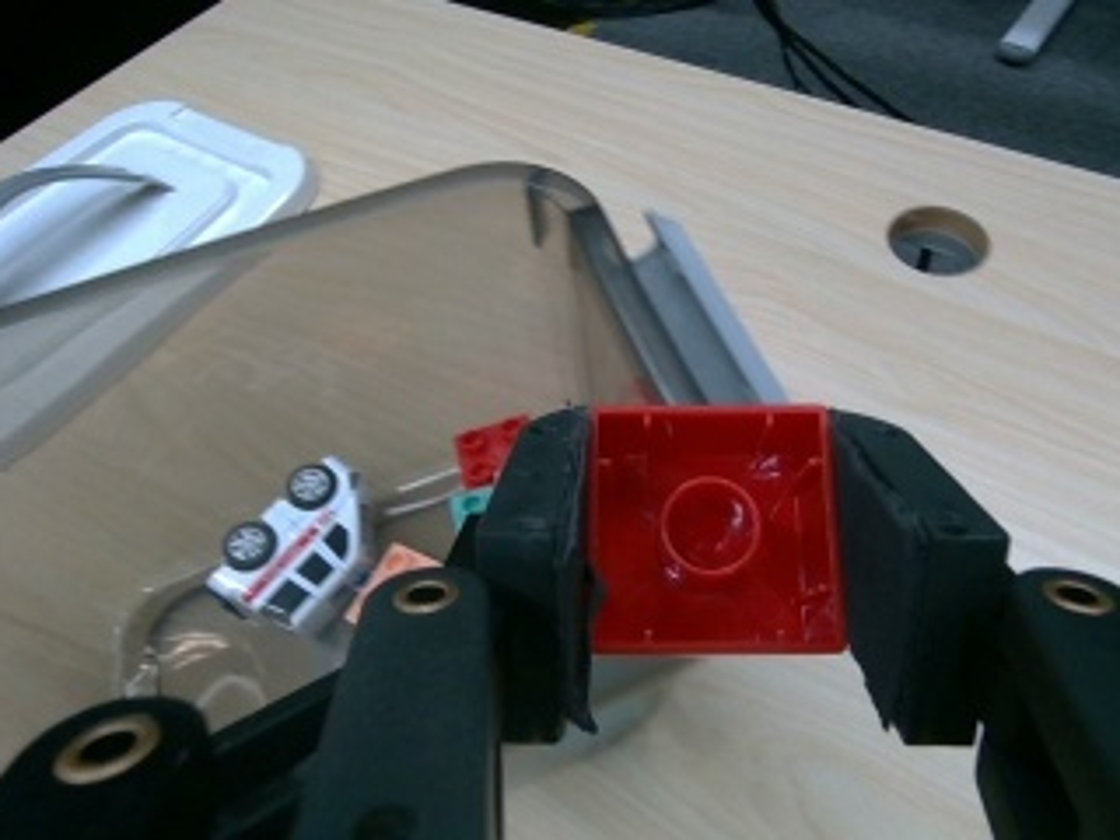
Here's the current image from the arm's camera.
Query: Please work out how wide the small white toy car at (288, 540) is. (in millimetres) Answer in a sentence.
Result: Side to side, the width of the small white toy car at (288, 540) is about 56 millimetres.
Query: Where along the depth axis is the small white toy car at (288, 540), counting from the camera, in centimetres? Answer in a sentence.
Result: The small white toy car at (288, 540) lies at roughly 26.2 centimetres from the camera.
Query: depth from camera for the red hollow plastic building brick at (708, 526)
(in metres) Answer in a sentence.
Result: The depth of the red hollow plastic building brick at (708, 526) is 0.100 metres.
